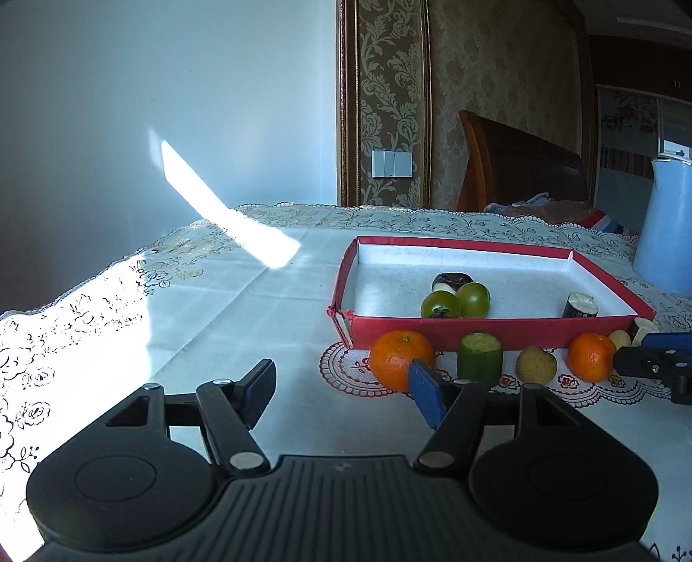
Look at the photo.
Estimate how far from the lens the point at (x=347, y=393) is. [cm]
That's 19.8 centimeters.
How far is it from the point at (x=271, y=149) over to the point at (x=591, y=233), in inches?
Roughly 34.7 inches in a straight line.
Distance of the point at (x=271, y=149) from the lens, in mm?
It's roughly 855 millimeters from the lens.
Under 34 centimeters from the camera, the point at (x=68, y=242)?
no
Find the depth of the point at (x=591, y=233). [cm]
It's roughly 59.7 centimeters from the lens.
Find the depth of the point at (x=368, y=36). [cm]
80.2 centimeters or so.
